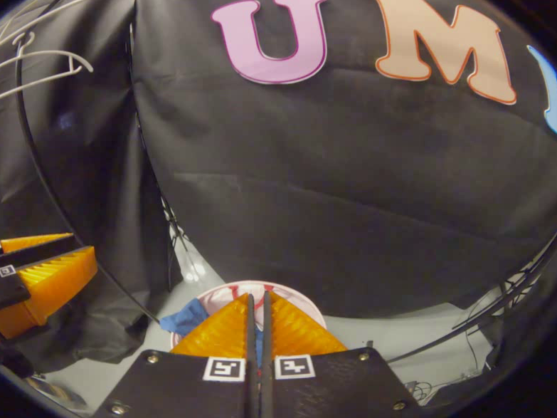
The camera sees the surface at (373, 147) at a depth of 17.3in.
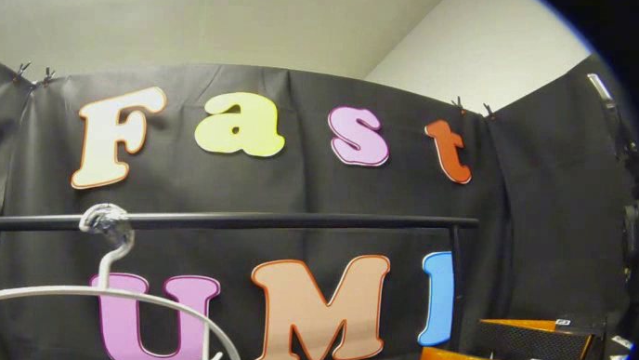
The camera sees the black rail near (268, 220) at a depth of 10.8in.
